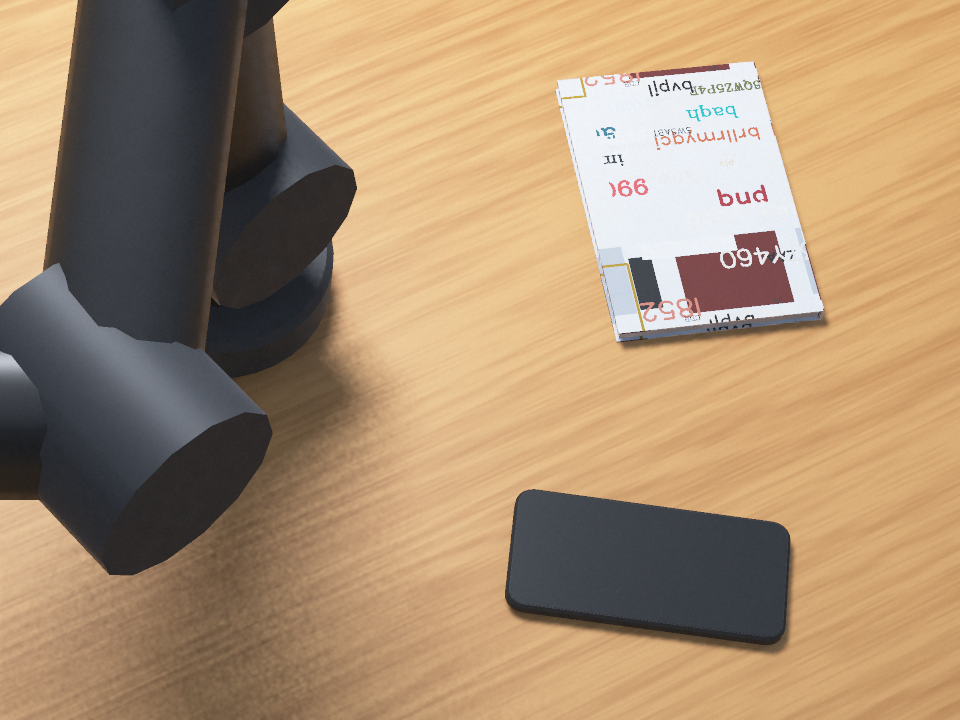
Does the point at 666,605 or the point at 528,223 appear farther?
the point at 528,223

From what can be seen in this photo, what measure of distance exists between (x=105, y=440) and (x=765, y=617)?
18.21 inches

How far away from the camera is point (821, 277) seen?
1.861 m

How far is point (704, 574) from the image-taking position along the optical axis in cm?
174.5

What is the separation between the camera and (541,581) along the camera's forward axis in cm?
173.3

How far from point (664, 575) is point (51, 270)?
0.442 meters

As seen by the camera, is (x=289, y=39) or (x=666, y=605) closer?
(x=666, y=605)

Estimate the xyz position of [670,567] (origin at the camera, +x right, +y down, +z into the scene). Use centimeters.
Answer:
(10.2, 11.1, 174.5)

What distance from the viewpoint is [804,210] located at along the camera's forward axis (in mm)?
1884

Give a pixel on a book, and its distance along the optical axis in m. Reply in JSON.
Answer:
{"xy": [687, 201], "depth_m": 1.868}

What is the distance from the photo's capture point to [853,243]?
1.876 meters

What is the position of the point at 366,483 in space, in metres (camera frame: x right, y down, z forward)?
(-0.061, 0.067, 1.763)

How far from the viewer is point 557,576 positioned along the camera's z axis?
1.736 metres

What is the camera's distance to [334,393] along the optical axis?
5.873ft

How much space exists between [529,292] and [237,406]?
1.421 ft

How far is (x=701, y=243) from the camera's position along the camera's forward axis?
1854 mm

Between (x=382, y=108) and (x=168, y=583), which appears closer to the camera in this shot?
(x=168, y=583)

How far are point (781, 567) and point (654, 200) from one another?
24.0cm
